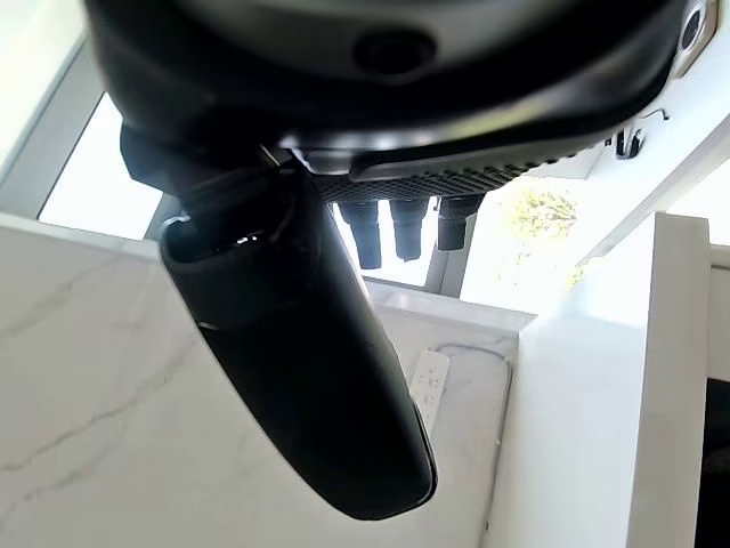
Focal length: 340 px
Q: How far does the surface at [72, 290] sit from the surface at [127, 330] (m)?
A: Going straight from the surface at [127, 330] to the surface at [72, 290] covers 0.23 m.
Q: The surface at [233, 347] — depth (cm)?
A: The surface at [233, 347] lies at roughly 6 cm from the camera.
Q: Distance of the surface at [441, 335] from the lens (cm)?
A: Measured from the camera, the surface at [441, 335] is 79 cm away.
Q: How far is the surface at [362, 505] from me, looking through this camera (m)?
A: In this image, the depth of the surface at [362, 505] is roughly 0.08 m.
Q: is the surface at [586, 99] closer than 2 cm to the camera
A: no
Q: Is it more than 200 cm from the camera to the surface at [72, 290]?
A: no
